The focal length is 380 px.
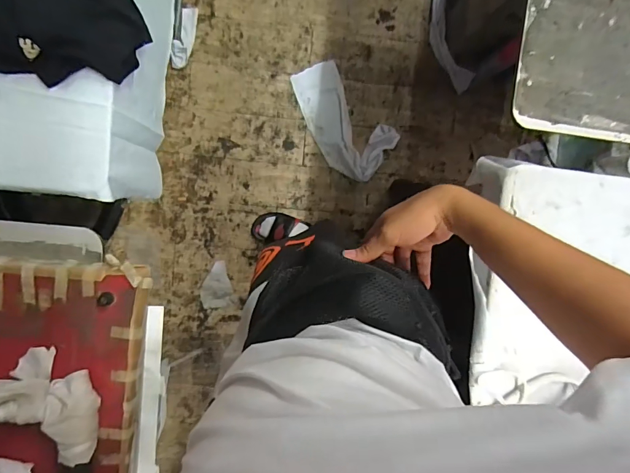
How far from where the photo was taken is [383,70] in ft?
4.242

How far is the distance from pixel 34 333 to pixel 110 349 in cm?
7.6

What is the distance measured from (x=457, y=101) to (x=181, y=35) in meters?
0.951

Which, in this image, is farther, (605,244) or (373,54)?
(373,54)

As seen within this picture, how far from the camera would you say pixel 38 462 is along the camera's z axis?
1.312ft

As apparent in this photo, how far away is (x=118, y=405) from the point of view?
0.400 meters

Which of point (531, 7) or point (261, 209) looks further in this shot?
point (261, 209)

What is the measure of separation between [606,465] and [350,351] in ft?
0.592

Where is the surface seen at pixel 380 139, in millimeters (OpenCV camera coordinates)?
(221, -329, 1300)

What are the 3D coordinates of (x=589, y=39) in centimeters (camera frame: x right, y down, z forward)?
(39.6, -28.4, 55.6)

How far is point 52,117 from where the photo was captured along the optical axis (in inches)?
21.36

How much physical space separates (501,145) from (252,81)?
2.933ft

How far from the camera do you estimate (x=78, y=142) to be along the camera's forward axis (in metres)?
0.549

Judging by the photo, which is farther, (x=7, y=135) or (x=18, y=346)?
(x=7, y=135)

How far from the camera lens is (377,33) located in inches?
51.65

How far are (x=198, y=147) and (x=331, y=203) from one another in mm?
485

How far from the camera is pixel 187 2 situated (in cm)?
124.6

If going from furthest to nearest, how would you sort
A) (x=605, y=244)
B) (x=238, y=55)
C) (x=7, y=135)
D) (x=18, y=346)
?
(x=238, y=55) > (x=605, y=244) > (x=7, y=135) > (x=18, y=346)

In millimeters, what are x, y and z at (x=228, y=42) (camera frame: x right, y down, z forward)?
(-288, -643, 1277)

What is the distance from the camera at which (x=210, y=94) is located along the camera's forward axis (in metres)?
1.288

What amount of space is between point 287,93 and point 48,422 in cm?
116.3

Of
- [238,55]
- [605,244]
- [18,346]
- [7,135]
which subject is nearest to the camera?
[18,346]

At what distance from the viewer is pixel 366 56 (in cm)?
131.6
